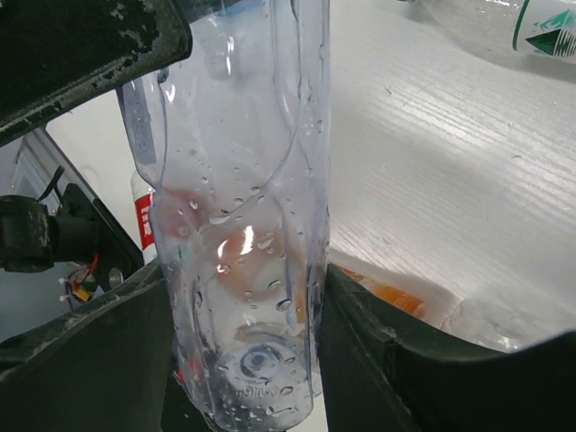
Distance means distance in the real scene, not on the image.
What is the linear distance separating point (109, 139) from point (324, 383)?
52.4 centimetres

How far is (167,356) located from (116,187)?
1.536 feet

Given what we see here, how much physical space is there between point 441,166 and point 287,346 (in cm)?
24.1

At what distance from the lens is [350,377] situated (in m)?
0.097

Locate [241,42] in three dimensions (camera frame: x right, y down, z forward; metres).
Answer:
(-0.010, -0.038, 0.089)

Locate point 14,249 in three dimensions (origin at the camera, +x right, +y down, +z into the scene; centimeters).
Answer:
(-30.5, 3.7, 42.5)

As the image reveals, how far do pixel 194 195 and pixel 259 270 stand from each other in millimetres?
27

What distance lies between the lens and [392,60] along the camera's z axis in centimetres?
34.0

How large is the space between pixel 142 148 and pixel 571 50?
0.827 feet

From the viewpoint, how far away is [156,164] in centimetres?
10.0

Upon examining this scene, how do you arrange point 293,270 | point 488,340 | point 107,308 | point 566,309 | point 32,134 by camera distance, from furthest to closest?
point 32,134 > point 488,340 > point 566,309 > point 293,270 > point 107,308

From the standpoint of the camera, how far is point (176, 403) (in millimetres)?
455

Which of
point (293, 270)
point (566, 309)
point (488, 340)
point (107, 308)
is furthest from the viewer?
point (488, 340)

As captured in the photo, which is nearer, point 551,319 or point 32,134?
point 551,319

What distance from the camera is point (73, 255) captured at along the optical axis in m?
0.516

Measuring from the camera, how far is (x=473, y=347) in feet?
0.251

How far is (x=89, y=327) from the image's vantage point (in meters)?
0.078

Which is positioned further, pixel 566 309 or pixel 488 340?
pixel 488 340

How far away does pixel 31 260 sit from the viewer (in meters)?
0.447

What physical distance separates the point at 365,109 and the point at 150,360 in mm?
297

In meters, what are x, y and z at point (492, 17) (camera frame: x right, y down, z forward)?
(0.127, -0.124, 0.262)

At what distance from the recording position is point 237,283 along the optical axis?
0.111 meters

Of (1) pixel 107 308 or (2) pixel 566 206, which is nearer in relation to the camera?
(1) pixel 107 308
